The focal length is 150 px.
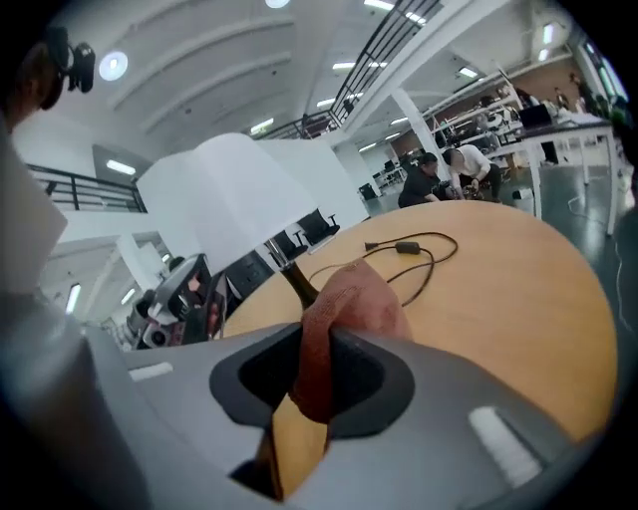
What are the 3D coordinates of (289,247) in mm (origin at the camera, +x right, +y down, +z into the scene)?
(-484, -58, 2604)

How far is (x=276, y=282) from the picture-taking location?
66.3 centimetres

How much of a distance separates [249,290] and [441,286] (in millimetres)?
2287

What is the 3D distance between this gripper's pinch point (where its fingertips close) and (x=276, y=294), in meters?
0.471

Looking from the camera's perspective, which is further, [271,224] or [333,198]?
[333,198]

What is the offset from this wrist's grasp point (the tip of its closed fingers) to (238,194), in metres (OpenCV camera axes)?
(-0.082, -0.117, 0.047)

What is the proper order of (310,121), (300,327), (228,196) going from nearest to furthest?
(300,327)
(228,196)
(310,121)

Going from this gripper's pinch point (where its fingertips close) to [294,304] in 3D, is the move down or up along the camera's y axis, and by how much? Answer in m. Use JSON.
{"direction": "down", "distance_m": 0.098}

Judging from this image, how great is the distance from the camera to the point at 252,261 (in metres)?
2.112

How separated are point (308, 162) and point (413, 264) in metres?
3.162

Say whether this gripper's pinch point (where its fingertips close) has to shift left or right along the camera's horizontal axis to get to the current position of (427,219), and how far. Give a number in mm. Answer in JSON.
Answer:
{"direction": "right", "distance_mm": 348}

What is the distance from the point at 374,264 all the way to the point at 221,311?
1.100ft

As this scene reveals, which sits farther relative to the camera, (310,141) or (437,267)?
(310,141)

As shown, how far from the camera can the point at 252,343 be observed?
0.069 m

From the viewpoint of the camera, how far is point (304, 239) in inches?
106.68

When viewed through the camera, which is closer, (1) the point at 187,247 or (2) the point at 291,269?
(2) the point at 291,269

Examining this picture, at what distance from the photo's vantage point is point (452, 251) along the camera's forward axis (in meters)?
0.237

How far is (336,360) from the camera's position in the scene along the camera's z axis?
0.085 meters

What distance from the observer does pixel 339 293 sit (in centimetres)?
10.6

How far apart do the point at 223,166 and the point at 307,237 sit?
8.189 ft

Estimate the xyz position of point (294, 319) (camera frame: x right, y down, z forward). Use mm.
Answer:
(-55, 166, 342)

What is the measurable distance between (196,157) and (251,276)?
215.6 cm

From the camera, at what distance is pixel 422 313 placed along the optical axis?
0.595ft

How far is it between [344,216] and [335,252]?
2659mm

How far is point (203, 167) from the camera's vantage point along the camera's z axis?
0.148m

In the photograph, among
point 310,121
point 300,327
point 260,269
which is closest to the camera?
point 300,327

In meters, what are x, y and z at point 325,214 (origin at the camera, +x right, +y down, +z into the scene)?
(0.167, -0.729, 2.967)
